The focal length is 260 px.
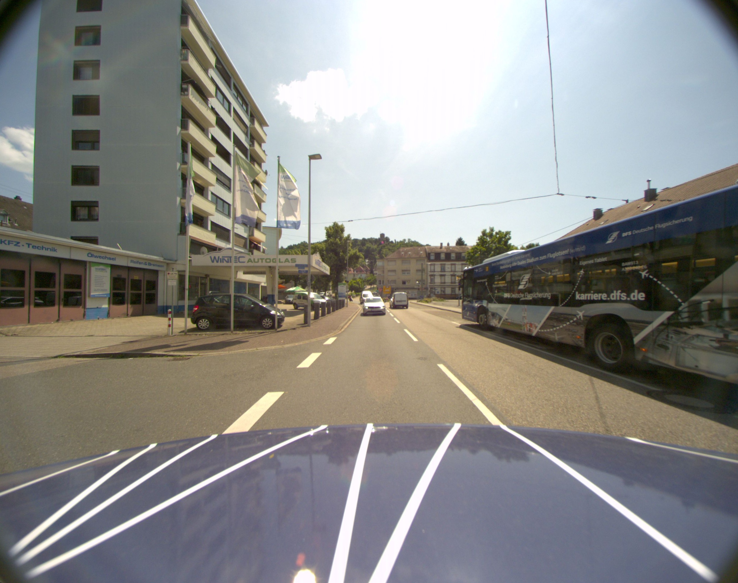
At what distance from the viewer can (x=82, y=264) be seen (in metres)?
13.7

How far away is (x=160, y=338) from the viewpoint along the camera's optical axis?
32.8 feet

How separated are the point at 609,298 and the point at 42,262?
21.1 metres

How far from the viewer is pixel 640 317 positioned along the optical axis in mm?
4413

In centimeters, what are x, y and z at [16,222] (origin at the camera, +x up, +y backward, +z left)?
(1056, -3801, 5197)

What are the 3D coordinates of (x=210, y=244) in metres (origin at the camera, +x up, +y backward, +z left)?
(4.25, -22.11, 13.61)

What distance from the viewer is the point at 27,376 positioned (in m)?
5.70

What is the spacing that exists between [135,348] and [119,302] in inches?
607

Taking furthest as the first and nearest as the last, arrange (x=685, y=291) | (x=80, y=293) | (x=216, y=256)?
(x=216, y=256)
(x=80, y=293)
(x=685, y=291)

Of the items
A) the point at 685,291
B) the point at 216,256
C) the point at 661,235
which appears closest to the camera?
the point at 661,235

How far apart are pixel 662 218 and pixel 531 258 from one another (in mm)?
3479

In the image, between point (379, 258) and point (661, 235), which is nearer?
point (661, 235)

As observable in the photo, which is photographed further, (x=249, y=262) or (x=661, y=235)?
(x=249, y=262)

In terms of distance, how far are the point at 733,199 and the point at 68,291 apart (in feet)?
72.6

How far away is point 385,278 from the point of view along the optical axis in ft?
257

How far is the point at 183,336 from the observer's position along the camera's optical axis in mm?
10399

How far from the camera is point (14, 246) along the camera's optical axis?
10.9m

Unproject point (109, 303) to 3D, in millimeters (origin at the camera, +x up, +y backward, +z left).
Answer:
(-545, -15092, 15211)

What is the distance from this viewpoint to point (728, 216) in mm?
3334

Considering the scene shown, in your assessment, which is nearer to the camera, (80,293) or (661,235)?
(661,235)

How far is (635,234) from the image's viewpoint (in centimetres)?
455

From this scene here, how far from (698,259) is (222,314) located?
47.7ft

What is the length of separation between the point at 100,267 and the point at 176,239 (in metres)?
5.43
